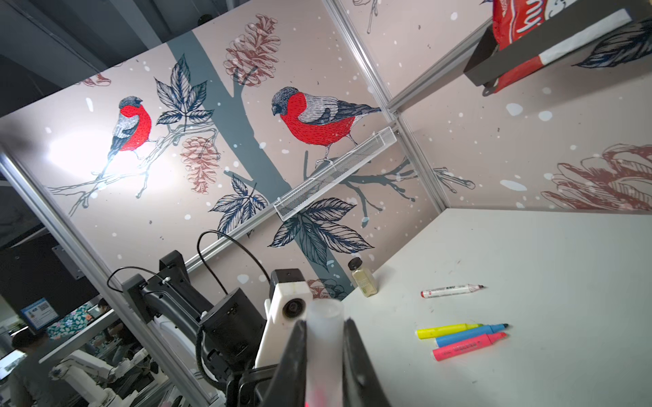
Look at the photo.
The range from the camera to the translucent whitish pen cap seen at (324,338) is 8.3 cm.
From the camera's viewpoint, the farther of the spot at pixel (62,240) and the spot at pixel (513,365) is the spot at pixel (62,240).
The depth of the spot at pixel (157,392) is 95.7 cm.
The spot at pixel (426,311) appears at a camera distance of 50.9 cm.
In this image, the depth of the spot at pixel (349,99) is roughly 83.7 cm.
From where the picture was taken, the spot at pixel (451,84) is about 63.5 cm away.
As the crow flies, the spot at pixel (349,99) to the translucent whitish pen cap seen at (324,338) is 85.3 cm.
From the spot at pixel (513,365) to the spot at pixel (451,84) it is 61.2 cm.
